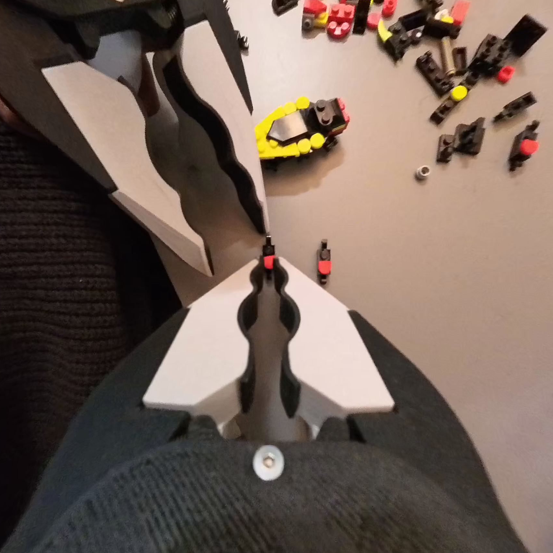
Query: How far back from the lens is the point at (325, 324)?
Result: 0.088 m
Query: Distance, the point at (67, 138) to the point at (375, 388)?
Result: 0.128 m
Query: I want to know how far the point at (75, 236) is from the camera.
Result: 0.128 m
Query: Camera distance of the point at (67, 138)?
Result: 0.090 m
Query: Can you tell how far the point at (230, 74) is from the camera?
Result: 0.126 m
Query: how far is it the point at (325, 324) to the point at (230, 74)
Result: 0.125 m
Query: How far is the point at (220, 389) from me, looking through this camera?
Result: 0.066 m
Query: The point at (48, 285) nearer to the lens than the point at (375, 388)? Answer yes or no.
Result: no
